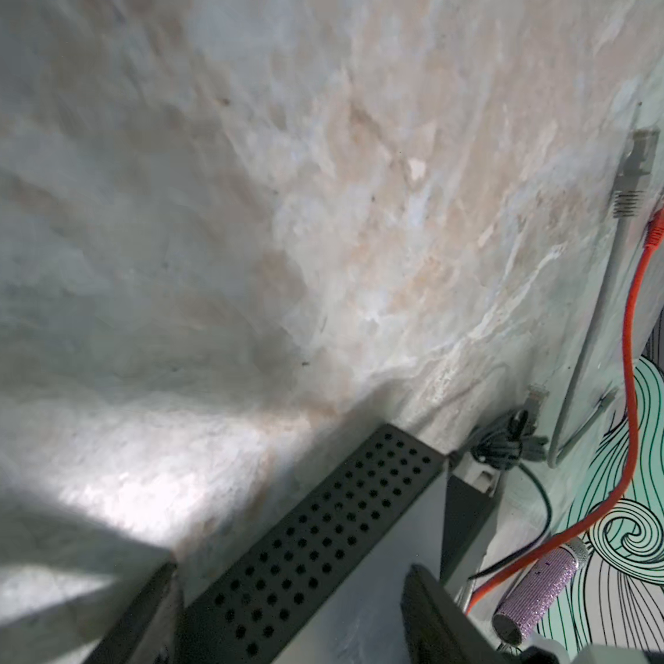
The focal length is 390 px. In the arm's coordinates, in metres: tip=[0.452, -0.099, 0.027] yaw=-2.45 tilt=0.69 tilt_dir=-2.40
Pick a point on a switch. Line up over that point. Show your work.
Switch: pixel (316, 532)
Going straight down, the gripper lands at: (242, 532)
Gap right in the picture ≈ 0.019 m
Gap up in the picture ≈ -0.005 m
Picture right, in the arm's axes = (cos(yaw), sin(yaw)) = (cos(-2.45), sin(-2.45)) = (-0.770, -0.638)
Picture up, in the arm's axes = (-sin(yaw), cos(yaw)) = (0.638, -0.770)
Move = gap right × picture right + gap up × picture up = 0.019 × (-0.770, -0.638) + (-0.005) × (0.638, -0.770) = (-0.018, -0.008) m
New position = tip + move = (0.452, -0.099) + (-0.018, -0.008) = (0.434, -0.107) m
Length of the move = √((-0.018)² + (-0.008)²) = 0.01970 m
Lined up to begin with (within 0.02 m)? 0.01970 < 0.02, so yes
